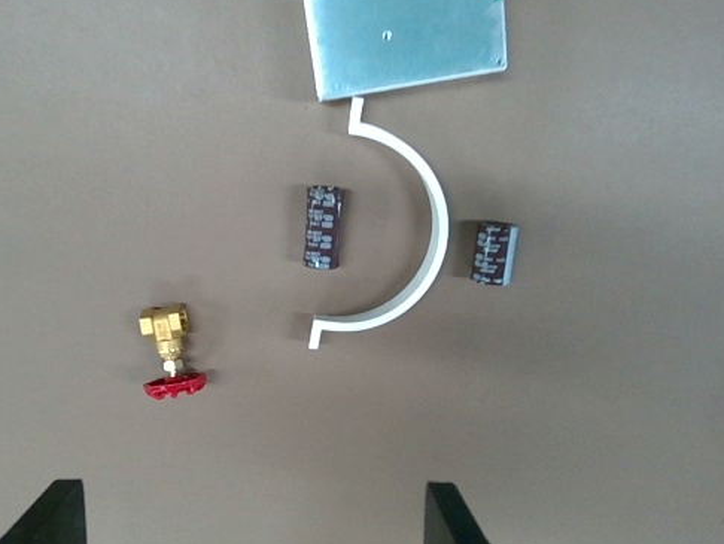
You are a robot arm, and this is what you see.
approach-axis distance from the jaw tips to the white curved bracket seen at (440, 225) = 284 mm
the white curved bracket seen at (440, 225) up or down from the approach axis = up
